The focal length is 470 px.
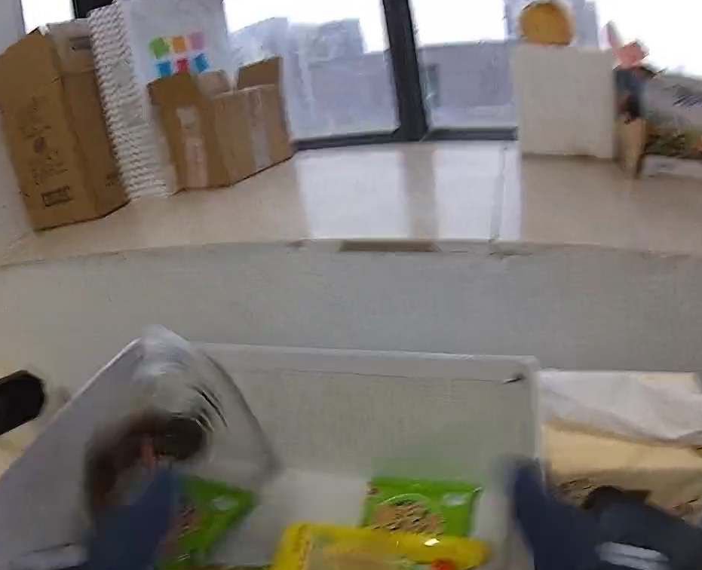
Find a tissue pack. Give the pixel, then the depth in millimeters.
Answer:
[634, 458], 214 millimeters

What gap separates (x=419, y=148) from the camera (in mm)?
834

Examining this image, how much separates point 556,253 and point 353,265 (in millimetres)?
184

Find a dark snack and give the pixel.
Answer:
(165, 428)

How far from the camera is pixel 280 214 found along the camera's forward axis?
54.4 centimetres

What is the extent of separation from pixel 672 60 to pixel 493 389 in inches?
33.98

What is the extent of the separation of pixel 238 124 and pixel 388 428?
0.635 metres

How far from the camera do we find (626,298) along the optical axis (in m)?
0.356

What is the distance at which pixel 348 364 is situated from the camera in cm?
28.3

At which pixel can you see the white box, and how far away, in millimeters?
[347,357], 281 millimeters

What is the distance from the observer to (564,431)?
9.35 inches

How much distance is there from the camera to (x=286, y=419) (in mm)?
318

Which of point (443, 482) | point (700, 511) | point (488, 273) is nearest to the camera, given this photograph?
point (700, 511)

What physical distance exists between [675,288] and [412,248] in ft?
0.800

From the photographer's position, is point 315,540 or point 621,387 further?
point 315,540

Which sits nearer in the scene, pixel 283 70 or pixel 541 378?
pixel 541 378

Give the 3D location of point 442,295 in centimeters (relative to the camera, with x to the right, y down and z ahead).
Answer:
(8.3, 0.9, 41.7)

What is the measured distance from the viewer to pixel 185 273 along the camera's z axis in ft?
1.658

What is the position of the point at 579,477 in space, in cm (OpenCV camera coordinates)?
(13.1, 10.5, 22.3)

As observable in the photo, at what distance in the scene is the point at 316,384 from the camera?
297mm
